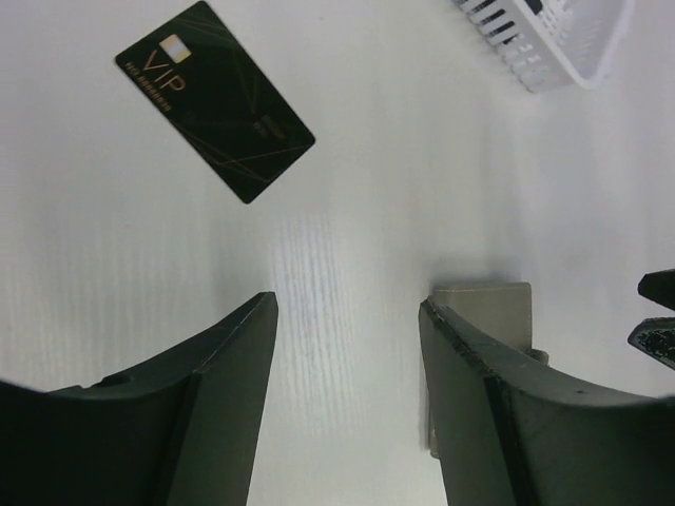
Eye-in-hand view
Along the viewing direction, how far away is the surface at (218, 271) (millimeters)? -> 197 millimeters
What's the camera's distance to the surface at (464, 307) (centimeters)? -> 25.2 centimeters
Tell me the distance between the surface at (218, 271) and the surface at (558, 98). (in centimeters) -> 28.1 centimeters
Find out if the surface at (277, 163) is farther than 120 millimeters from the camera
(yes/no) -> Yes
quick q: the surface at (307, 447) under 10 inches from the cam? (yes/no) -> Yes
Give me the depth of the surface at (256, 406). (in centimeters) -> 12.1 centimeters
